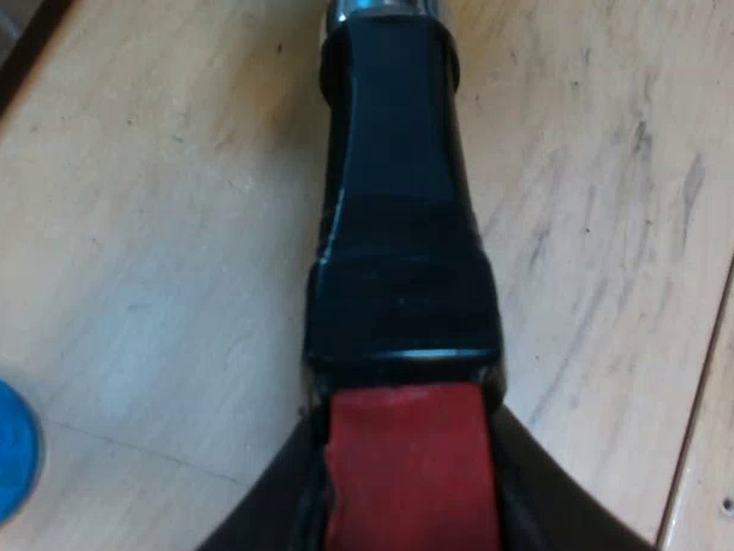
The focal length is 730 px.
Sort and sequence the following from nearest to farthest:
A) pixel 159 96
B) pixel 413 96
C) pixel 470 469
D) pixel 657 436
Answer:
pixel 470 469 → pixel 413 96 → pixel 657 436 → pixel 159 96

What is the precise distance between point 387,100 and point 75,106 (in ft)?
0.57

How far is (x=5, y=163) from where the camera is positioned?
247 millimetres

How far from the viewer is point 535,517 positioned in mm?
80

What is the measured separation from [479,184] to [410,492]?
18.1cm

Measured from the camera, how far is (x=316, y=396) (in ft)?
0.31

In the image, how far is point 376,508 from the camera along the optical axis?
0.08 m

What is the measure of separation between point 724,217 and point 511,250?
0.252 ft

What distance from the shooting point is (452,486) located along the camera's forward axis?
0.09 metres

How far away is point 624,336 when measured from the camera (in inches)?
9.33

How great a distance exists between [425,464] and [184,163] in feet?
0.62

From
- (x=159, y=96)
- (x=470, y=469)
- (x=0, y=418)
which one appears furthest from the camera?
(x=159, y=96)

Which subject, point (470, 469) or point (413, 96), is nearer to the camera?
point (470, 469)

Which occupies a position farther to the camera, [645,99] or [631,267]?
[645,99]

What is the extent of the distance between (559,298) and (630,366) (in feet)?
0.10

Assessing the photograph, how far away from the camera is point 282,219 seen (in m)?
0.25

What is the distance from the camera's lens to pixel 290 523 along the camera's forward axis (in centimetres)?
8.2

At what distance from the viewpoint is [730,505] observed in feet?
0.72

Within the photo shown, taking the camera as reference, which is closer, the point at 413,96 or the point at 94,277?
the point at 413,96

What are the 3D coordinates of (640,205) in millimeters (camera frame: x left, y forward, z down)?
(-95, 253, -24)

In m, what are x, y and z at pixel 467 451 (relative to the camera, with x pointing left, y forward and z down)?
(-0.012, 0.088, 0.021)

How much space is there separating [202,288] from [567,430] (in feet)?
0.41

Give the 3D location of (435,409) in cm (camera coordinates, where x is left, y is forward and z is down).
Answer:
(-0.9, 9.0, 1.7)
